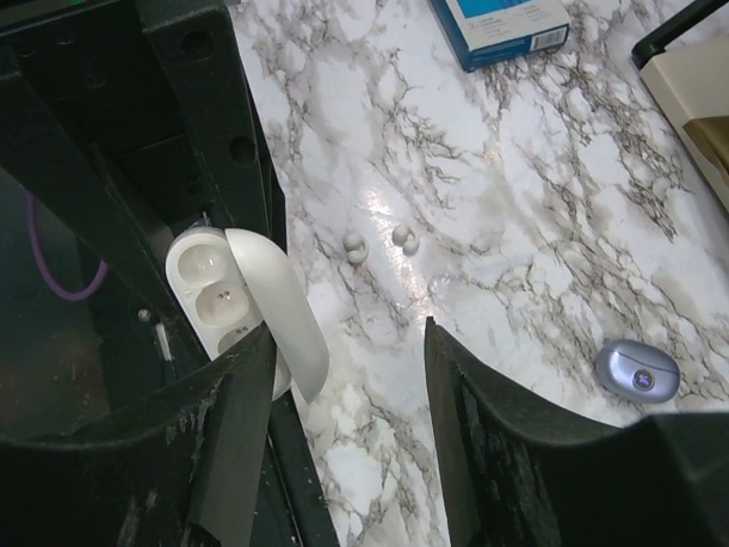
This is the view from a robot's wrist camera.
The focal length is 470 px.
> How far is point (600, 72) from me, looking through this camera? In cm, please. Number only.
48.7
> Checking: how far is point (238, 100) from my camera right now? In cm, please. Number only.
13.6
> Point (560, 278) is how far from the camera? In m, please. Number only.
0.425
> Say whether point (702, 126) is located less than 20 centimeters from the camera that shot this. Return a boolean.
False
